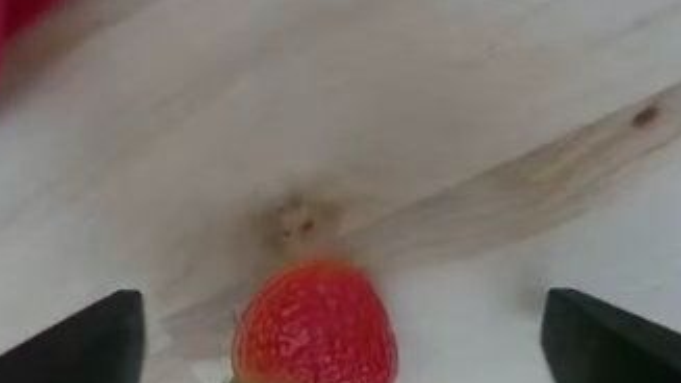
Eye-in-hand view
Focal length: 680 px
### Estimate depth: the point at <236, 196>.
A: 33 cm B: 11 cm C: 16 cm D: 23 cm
B

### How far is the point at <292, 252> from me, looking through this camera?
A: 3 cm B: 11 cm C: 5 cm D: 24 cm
B

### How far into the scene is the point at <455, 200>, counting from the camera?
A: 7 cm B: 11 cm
B

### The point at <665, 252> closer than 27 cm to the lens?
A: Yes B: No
A

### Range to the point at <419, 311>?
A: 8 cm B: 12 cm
B

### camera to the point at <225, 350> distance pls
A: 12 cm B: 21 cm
A

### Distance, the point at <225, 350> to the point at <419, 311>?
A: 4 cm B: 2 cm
A

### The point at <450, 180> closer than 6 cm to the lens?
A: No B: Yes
A

